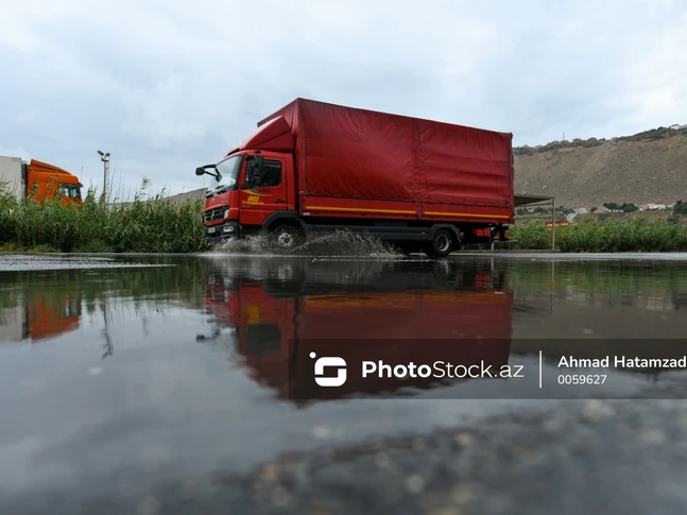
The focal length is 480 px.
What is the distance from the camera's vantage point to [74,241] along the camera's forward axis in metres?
12.2

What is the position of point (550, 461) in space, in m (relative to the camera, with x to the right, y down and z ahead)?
(0.37, 0.37, 0.85)

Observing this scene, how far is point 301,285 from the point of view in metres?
3.91

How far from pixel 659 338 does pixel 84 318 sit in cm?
251

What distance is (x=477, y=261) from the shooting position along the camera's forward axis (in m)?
9.12

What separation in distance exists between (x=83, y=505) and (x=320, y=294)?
251cm

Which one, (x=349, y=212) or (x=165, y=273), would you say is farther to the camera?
(x=349, y=212)

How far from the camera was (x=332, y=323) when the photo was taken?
2083 mm

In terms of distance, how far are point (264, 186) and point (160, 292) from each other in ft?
25.9

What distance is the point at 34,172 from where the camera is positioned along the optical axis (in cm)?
2251

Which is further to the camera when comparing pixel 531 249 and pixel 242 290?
pixel 531 249

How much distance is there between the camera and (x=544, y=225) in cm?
2639

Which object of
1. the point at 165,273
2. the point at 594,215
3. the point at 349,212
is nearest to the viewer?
the point at 165,273

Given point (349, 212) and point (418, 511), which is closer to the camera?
point (418, 511)

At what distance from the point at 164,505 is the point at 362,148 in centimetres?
1180

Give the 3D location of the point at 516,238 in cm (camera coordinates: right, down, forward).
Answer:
(878, -97, 2401)

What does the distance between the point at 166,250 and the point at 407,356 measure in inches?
516

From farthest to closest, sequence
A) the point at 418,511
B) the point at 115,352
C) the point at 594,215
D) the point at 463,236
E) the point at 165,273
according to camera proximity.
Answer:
the point at 594,215, the point at 463,236, the point at 165,273, the point at 115,352, the point at 418,511

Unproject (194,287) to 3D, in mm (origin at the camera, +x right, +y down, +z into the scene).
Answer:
(-1168, 233, 3762)

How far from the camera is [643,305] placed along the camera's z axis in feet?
9.17

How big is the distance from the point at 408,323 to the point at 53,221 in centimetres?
1236

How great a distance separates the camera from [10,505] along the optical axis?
28.1 inches

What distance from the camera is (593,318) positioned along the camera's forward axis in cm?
234
